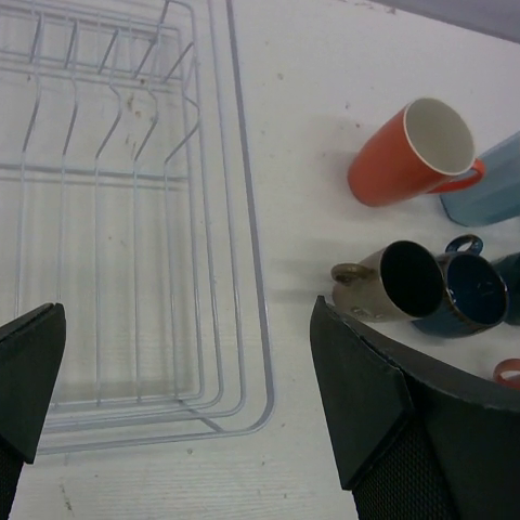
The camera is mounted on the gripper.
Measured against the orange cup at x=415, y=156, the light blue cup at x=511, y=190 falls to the right in the image.
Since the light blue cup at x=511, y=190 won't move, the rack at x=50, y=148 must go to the right in the image to meet it.
